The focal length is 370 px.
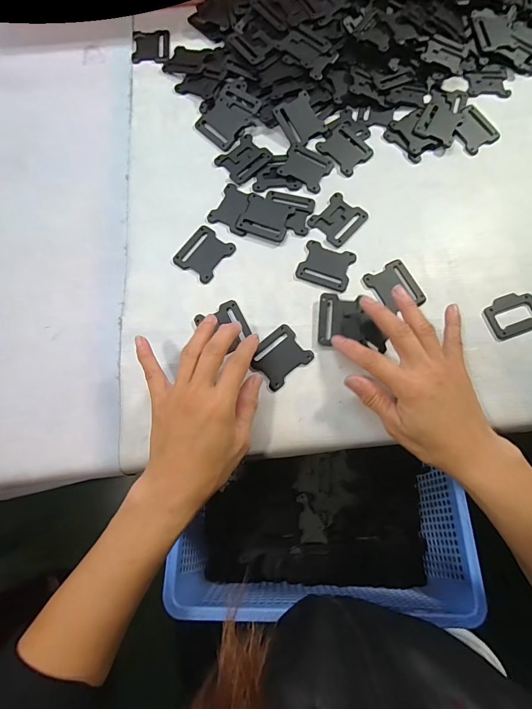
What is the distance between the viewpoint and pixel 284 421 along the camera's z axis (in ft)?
1.09

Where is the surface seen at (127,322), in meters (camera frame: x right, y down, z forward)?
(-0.132, -0.030, 0.358)

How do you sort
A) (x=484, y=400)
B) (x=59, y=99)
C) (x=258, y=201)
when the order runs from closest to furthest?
(x=484, y=400) < (x=258, y=201) < (x=59, y=99)

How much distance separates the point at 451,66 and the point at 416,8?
77 mm

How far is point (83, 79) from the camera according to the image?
1.447 ft

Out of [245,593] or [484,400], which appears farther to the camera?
[245,593]

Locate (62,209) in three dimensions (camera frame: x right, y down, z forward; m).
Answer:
(-0.215, -0.153, 0.396)

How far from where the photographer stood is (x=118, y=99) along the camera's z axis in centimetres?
43.4

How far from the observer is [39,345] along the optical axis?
0.35 m

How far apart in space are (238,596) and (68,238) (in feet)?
1.34

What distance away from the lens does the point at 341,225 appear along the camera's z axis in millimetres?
383

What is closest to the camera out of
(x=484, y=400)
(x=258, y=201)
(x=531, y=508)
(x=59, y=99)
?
(x=531, y=508)

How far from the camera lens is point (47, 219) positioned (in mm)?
394

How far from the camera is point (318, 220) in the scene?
0.39m

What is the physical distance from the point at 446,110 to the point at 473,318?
9.93 inches

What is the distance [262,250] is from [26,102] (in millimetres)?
337

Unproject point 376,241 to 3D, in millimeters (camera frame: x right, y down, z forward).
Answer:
(113, -115, 382)

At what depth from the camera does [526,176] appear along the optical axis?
40.9 cm

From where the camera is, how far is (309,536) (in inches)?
16.47

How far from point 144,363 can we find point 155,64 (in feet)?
1.24

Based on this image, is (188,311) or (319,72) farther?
(319,72)

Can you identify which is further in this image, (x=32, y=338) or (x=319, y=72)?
(x=319, y=72)
